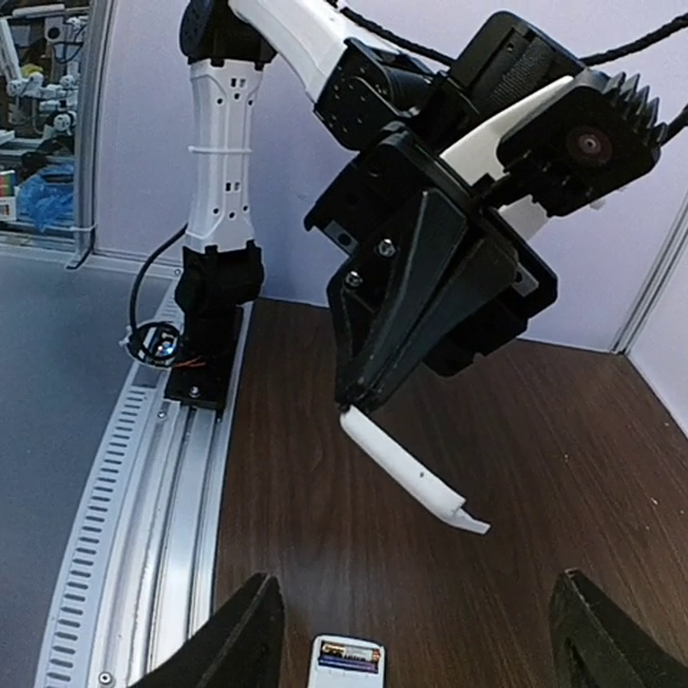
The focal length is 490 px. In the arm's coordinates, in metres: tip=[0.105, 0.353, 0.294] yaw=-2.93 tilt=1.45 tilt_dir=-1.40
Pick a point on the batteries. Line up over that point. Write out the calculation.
Batteries: at (351, 658)
Going straight down, the gripper lands: below the image
Gap right in the image ≈ 0.031 m
Gap up in the image ≈ 0.096 m
Image right, in the arm's axes = (cos(yaw), sin(yaw)) = (cos(-2.93), sin(-2.93)) = (-0.978, -0.210)
Image up, in the arm's axes = (-sin(yaw), cos(yaw)) = (0.210, -0.978)
Move = gap right * image right + gap up * image up = 0.031 * (-0.978, -0.210) + 0.096 * (0.210, -0.978) = (-0.010, -0.100) m
Goal = tip + move = (0.105, 0.353) + (-0.010, -0.100) = (0.095, 0.253) m
Distance to move = sqrt((-0.010)^2 + (-0.100)^2) = 0.100 m
Lined up already (within 0.02 m)? 0.100 >= 0.02, so no
